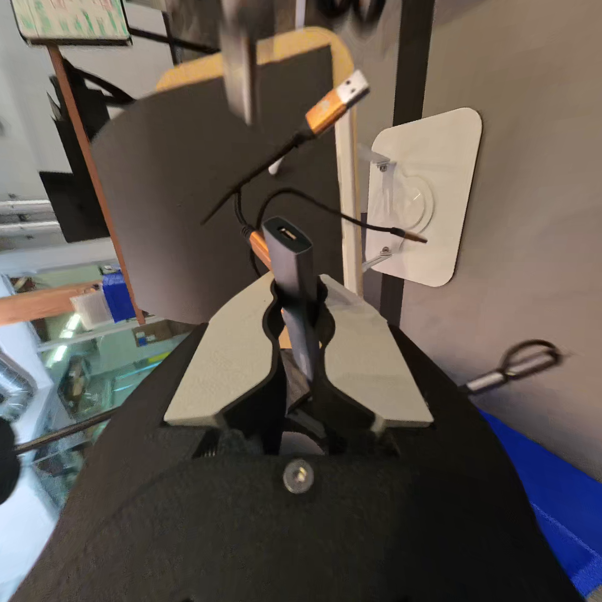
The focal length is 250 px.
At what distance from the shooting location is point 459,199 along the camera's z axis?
1.081 feet

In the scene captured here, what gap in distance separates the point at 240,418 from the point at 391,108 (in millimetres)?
472

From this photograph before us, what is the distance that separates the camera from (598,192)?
9.24 inches

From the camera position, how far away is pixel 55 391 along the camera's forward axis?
3.17 metres

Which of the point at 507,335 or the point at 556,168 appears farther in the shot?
the point at 507,335

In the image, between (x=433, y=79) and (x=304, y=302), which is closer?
(x=304, y=302)

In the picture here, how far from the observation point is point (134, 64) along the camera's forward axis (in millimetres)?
3185

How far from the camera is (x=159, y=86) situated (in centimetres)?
28.5

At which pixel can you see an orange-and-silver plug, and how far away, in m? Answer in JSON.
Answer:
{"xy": [338, 101], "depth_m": 0.100}

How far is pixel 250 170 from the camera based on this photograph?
289 mm

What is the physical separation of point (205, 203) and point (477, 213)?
0.34 m

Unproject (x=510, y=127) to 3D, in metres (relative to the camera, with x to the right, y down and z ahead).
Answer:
(0.228, -0.189, 0.274)

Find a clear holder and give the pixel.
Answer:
(423,195)

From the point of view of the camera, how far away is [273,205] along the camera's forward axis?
0.29 metres

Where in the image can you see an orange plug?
(259,247)

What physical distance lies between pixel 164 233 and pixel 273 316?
1.084 ft

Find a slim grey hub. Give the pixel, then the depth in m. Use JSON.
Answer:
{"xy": [288, 257], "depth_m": 0.089}

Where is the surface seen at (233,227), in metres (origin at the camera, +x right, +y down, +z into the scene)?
(-0.084, -0.092, 0.316)

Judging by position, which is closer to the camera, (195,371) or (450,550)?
(450,550)

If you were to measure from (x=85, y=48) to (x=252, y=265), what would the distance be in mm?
4561

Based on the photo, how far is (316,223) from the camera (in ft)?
0.95
